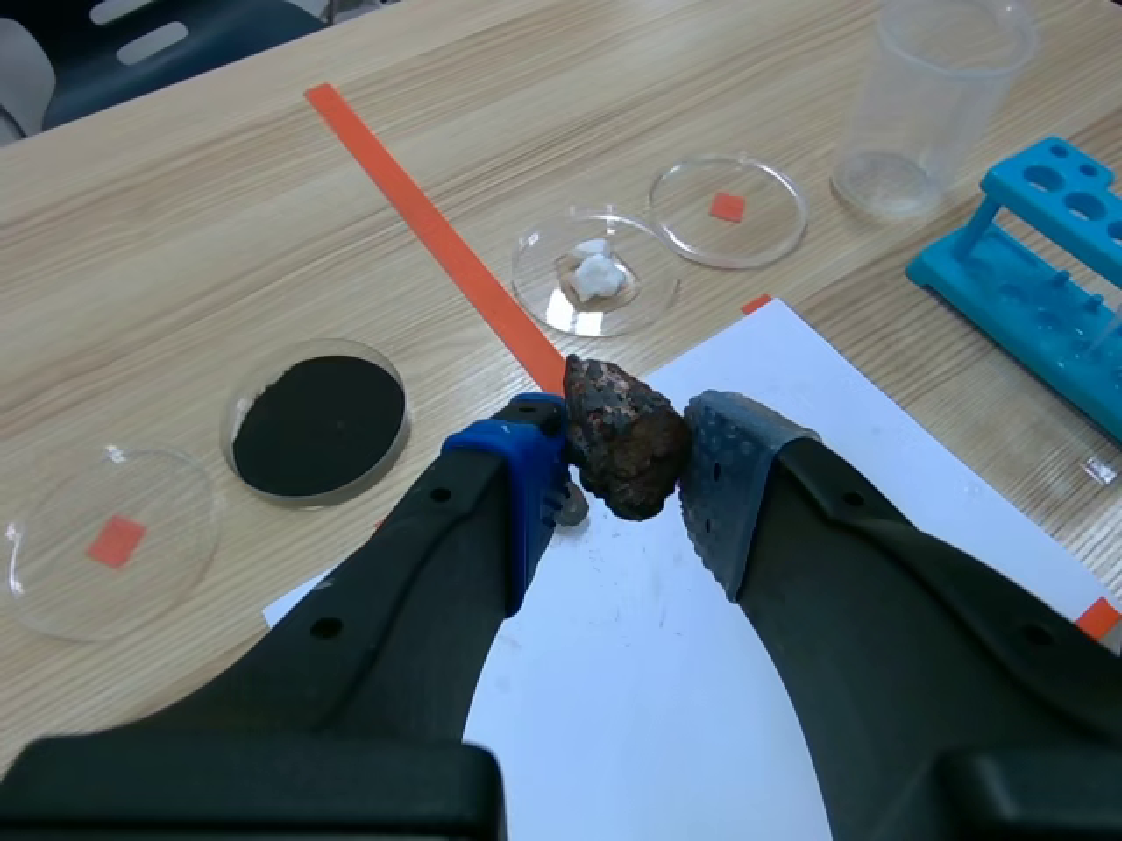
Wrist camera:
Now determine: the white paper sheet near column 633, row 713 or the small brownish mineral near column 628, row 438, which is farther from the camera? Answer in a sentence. Of the white paper sheet near column 633, row 713 and the small brownish mineral near column 628, row 438, the more remote from the camera is the white paper sheet.
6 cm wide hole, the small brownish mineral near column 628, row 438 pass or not yep
